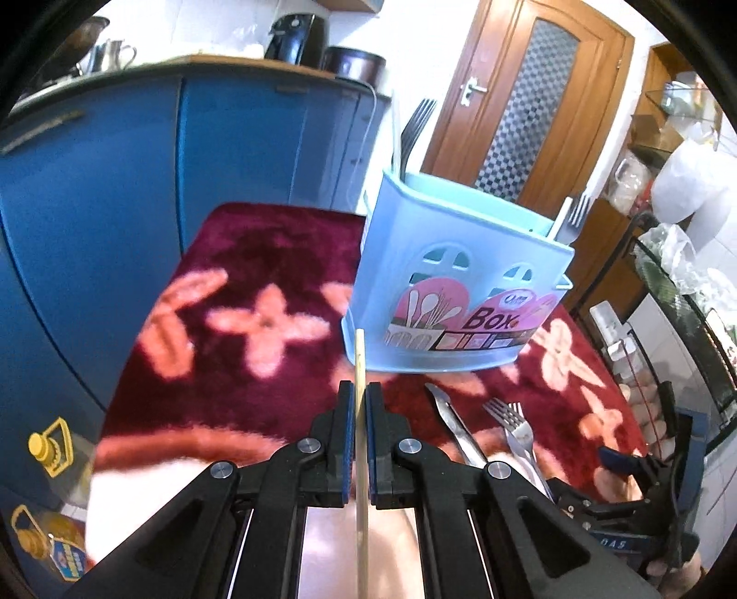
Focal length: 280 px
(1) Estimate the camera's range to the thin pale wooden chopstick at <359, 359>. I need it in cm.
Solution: The camera is 13 cm from the thin pale wooden chopstick at <359, 359>.
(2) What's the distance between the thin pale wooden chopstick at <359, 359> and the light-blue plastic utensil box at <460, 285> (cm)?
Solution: That's roughly 9 cm.
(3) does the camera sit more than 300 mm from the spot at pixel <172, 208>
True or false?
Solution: True.
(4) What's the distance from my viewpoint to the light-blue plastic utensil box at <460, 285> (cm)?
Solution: 17 cm.
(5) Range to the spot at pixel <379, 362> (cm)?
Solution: Around 22 cm.
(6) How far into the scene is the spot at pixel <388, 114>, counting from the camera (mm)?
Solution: Its depth is about 1262 mm.
